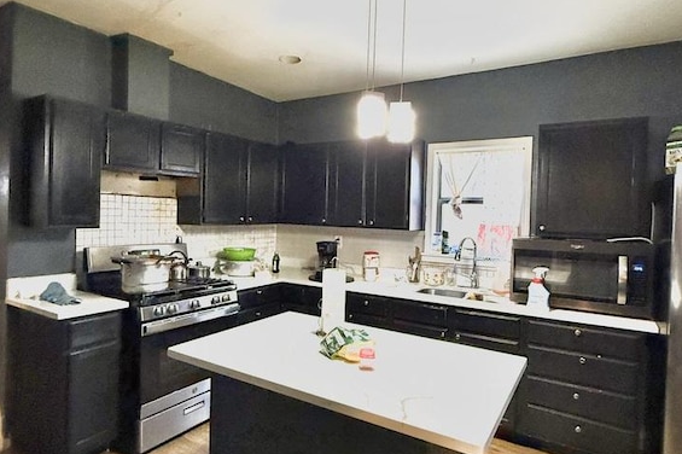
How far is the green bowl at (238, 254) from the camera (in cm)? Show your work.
Endpoints: (220, 254), (256, 254)
Actual size ≈ 33.3 cm
Size in pixels = 256 - 220 = 36 px
Focal length ≈ 430 px
Depth = focal length × actual size / size in pixels = 430 × 33.3 / 36 = 397.7 cm
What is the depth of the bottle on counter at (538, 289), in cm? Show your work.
Endpoints: (538, 266), (538, 310)
Actual size ≈ 30.3 cm
Size in pixels = 310 - 266 = 44 px
Depth = focal length × actual size / size in pixels = 430 × 30.3 / 44 = 296.1 cm
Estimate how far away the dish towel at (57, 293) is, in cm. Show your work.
Endpoints: (42, 290), (80, 301)
Actual size ≈ 23.8 cm
Size in pixels = √((80 - 42)² + (301 - 290)²) = 40 px
Depth = focal length × actual size / size in pixels = 430 × 23.8 / 40 = 255.8 cm
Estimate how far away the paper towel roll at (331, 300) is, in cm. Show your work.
Endpoints: (329, 268), (326, 333)
Actual size ≈ 29.4 cm
Size in pixels = √((329 - 326)² + (333 - 268)²) = 65 px
Depth = focal length × actual size / size in pixels = 430 × 29.4 / 65 = 194.5 cm
